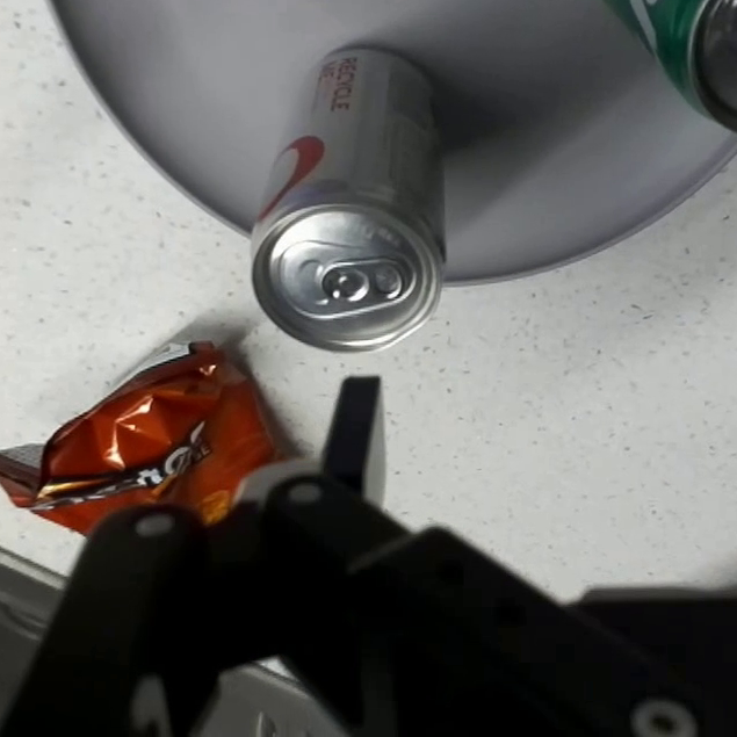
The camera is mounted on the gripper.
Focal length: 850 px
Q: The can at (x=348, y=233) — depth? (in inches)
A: Depth: 9.0 inches.
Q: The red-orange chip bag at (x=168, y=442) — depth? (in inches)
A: Depth: 14.0 inches.
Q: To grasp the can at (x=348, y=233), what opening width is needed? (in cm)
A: I'd estimate 5.1 centimetres.
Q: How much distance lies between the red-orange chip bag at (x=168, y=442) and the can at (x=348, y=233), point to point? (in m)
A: That's roughly 0.173 metres.
